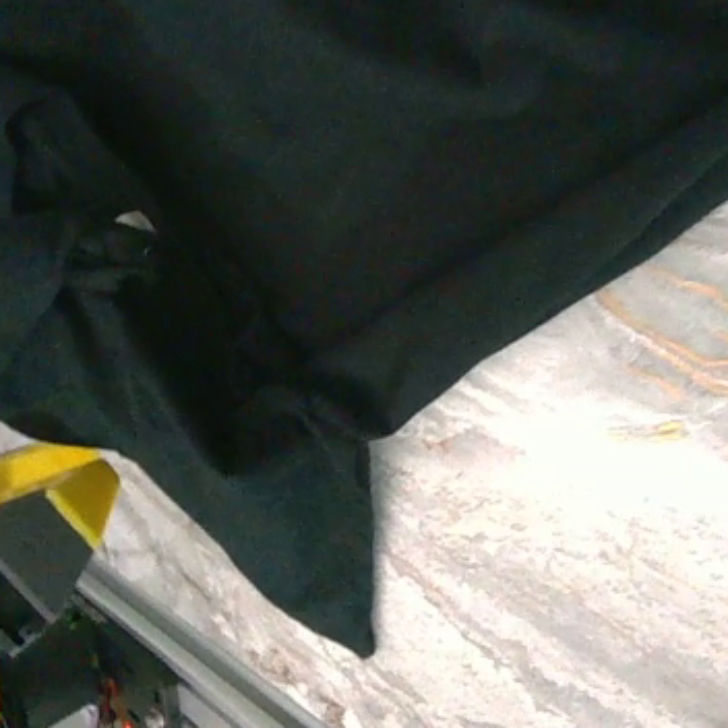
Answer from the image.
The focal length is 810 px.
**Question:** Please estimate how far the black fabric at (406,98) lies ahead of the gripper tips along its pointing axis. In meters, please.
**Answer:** The black fabric at (406,98) is 0.186 meters ahead.

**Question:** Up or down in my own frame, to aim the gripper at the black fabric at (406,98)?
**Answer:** Move up.

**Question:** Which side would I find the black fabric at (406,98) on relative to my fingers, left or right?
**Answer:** It's right for the black fabric at (406,98).

